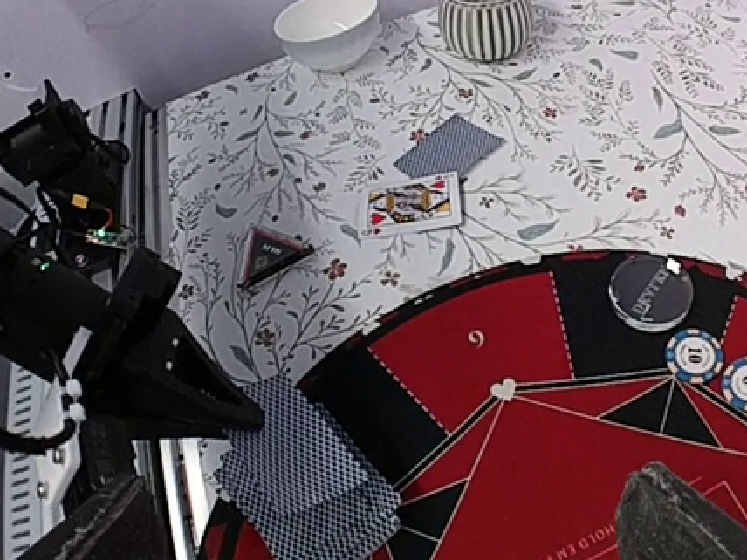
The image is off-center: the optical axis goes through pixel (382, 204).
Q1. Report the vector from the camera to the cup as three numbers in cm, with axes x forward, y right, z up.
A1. (56.0, 10.3, 19.0)

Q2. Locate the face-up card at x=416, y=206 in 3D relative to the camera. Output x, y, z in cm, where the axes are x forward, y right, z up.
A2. (48.5, 2.8, -0.2)

